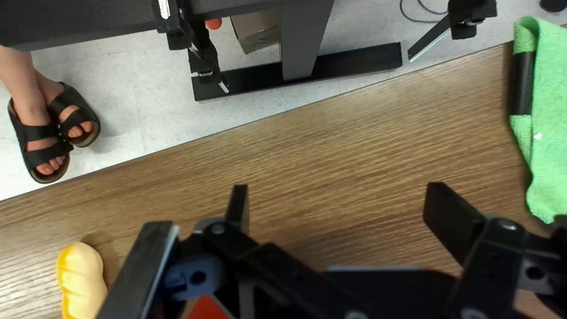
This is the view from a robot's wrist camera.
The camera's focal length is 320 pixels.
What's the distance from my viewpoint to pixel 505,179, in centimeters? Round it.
The depth is 27 centimeters.
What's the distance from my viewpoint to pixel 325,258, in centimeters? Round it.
The depth is 28 centimeters.
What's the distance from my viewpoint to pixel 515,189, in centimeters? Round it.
The depth is 27 centimeters.
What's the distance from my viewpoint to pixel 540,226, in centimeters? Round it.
The depth is 27 centimeters.
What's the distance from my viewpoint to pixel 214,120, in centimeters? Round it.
The depth is 97 centimeters.
